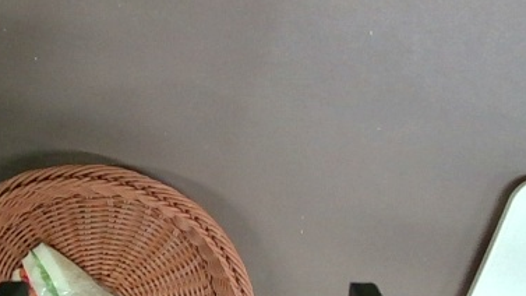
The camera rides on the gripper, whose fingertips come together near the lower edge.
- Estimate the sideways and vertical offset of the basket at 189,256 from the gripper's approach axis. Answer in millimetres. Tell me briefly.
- Go 28 millimetres to the left and 134 millimetres down.
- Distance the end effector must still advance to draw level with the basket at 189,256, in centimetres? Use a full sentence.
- The remaining forward travel before the fingers are even with the basket at 189,256 is 32.5 centimetres.
